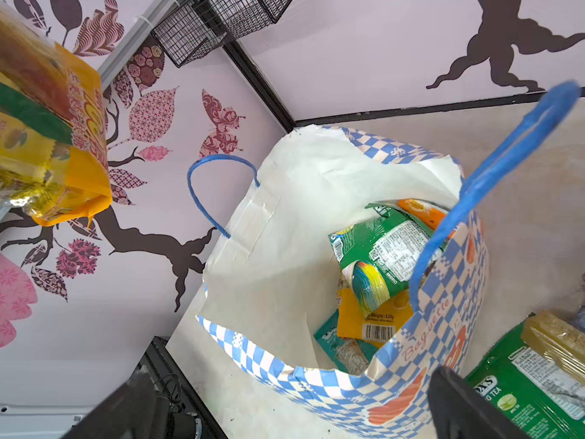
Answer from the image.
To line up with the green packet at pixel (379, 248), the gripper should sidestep right.
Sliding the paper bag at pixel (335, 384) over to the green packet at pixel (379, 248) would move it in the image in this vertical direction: up.
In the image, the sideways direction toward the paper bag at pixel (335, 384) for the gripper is right.
